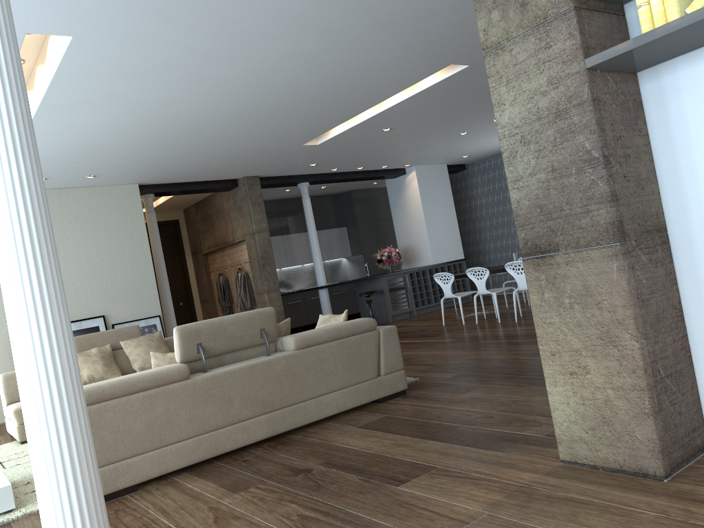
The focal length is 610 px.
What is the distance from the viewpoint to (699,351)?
8.94ft

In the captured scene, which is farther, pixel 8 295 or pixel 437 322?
pixel 437 322

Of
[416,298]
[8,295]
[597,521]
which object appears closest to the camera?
[8,295]

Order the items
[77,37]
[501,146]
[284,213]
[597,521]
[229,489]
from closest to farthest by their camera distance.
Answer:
[597,521], [501,146], [229,489], [77,37], [284,213]

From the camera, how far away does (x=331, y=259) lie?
14.3 meters

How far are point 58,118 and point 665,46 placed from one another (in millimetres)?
5157

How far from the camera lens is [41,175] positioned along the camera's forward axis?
6.35 feet

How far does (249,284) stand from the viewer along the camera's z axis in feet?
35.3

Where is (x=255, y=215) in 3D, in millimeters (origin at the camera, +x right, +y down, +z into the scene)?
(-1623, -815, 10246)

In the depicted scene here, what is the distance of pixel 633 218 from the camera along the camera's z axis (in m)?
2.61

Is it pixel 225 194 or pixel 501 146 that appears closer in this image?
pixel 501 146

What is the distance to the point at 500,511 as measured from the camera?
252 cm

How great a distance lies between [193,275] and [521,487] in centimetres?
1063

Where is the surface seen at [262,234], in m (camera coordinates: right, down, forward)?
(-1.50, -0.49, 10.29)

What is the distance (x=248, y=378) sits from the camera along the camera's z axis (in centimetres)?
426

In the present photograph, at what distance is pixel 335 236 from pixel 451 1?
9900 mm

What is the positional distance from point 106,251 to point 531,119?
744 cm

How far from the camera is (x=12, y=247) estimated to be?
6.00 feet

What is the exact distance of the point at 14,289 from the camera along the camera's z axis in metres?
1.82

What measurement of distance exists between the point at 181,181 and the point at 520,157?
25.3ft

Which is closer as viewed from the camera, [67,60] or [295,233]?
[67,60]

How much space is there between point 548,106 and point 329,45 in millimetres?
2879

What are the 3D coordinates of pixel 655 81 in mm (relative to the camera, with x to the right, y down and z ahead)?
(1351, -813, 2714)
